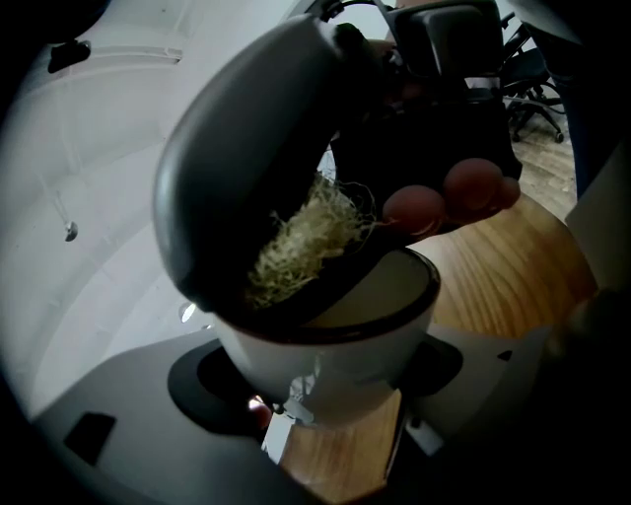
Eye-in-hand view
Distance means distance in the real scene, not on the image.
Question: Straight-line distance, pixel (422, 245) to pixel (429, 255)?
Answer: around 0.041 meters

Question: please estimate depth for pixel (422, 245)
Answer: around 0.296 meters

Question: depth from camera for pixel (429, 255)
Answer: around 0.262 meters

